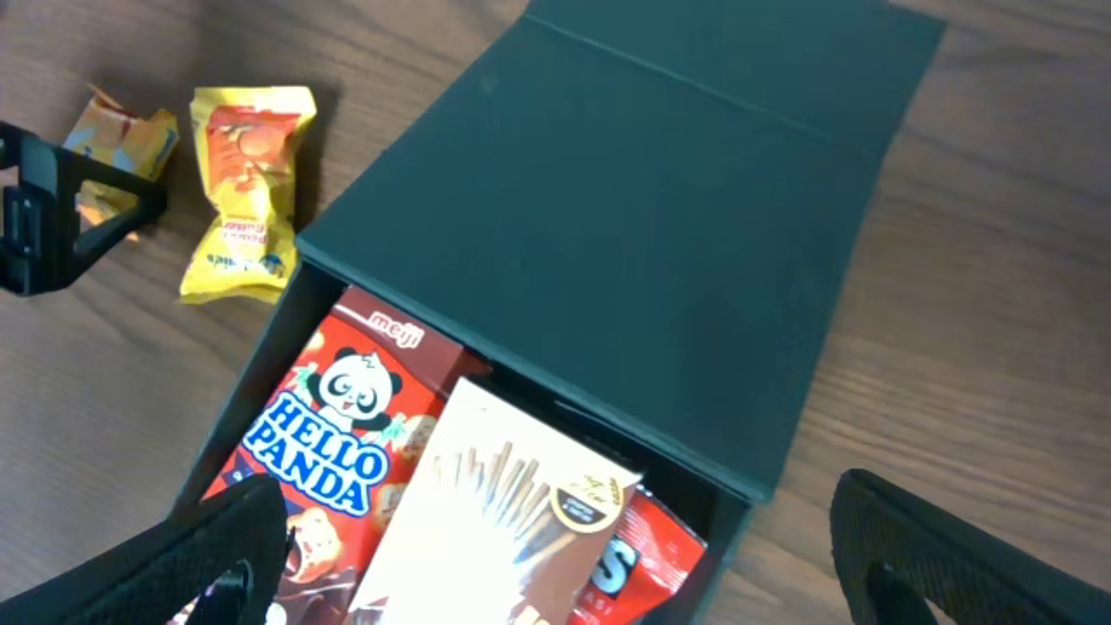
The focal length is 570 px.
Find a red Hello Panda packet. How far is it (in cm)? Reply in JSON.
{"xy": [341, 431], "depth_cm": 22.0}
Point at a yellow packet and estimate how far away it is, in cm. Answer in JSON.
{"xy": [249, 120], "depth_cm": 29.5}
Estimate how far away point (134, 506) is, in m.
0.310
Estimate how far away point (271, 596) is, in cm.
9.4
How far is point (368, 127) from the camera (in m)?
0.314
